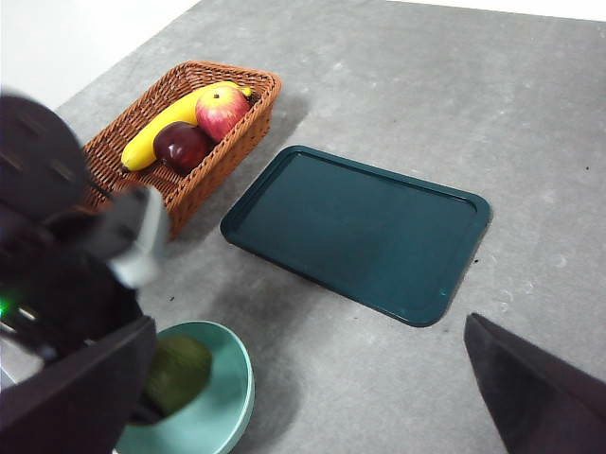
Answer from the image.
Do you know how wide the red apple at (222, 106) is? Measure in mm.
68 mm
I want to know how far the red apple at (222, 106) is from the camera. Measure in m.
0.532 m
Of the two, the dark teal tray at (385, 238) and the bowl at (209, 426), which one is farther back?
the dark teal tray
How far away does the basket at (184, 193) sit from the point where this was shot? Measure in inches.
18.3 in
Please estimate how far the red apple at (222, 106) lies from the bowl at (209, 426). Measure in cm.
36.2 cm
